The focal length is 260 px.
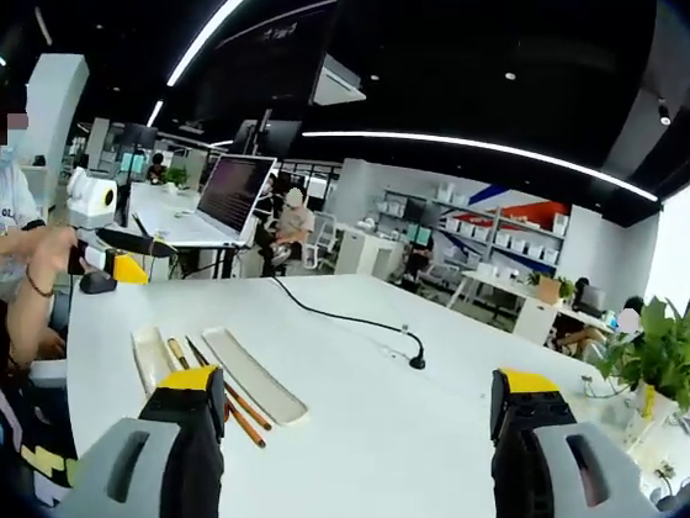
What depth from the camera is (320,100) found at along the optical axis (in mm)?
3240

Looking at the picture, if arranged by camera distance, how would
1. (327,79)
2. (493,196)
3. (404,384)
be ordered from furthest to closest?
(493,196) → (327,79) → (404,384)

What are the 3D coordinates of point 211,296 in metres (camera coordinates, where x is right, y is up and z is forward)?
(-0.319, -0.090, 0.562)

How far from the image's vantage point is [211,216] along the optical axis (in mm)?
755

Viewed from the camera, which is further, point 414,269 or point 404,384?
point 414,269

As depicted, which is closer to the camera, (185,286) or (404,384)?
(404,384)

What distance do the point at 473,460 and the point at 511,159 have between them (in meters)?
4.677

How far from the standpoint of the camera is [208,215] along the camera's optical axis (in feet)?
2.518

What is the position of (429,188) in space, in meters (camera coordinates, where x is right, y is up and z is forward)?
(1.686, 1.427, 4.933)

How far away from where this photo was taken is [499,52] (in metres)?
1.440

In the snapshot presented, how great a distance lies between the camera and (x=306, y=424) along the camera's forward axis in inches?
11.33

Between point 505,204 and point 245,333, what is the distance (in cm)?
487.1

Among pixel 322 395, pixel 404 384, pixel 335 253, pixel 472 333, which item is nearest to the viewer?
pixel 322 395

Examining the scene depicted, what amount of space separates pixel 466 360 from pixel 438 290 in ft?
11.346

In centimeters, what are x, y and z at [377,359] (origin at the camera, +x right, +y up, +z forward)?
(6.5, -20.6, 50.5)

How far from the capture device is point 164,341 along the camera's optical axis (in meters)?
0.344

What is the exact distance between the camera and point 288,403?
1.042ft

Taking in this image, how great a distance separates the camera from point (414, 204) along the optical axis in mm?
3816

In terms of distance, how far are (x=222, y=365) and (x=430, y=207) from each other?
3822 millimetres

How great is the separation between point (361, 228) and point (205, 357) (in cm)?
411.5

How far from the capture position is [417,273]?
3867mm

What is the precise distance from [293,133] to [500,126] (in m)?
2.802

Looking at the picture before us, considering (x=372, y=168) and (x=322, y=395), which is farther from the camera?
(x=372, y=168)
